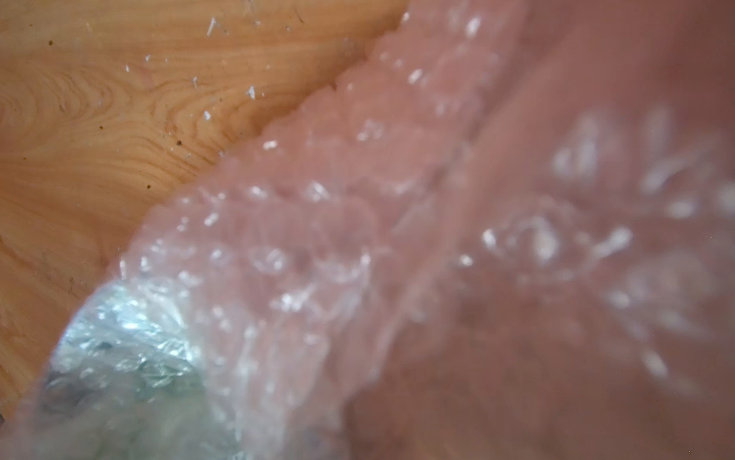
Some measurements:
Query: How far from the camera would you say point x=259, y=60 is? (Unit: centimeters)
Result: 10.8 centimetres
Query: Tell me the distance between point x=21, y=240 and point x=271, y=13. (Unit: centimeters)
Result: 32.0 centimetres
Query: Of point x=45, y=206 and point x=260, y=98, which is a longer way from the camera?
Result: point x=45, y=206
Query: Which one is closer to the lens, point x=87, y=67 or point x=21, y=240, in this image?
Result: point x=87, y=67
